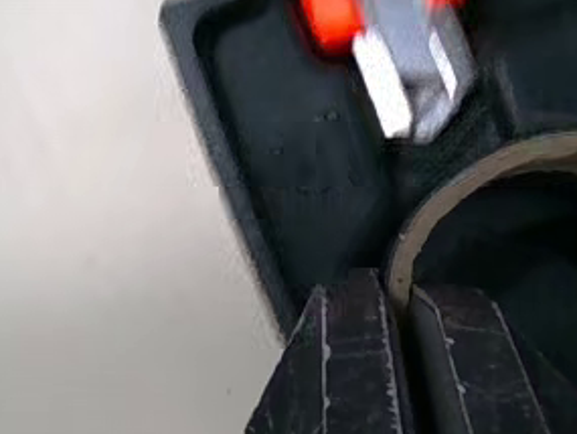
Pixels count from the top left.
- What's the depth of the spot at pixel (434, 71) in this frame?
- Its depth is about 4.9 inches.
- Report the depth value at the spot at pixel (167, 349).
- It's about 5.6 inches away.
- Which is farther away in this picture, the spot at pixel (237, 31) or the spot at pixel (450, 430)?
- It would be the spot at pixel (237, 31).
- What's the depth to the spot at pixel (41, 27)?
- Depth: 6.2 inches.
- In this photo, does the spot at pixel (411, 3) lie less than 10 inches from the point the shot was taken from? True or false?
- true
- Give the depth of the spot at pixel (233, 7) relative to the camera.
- The depth is 5.1 inches.
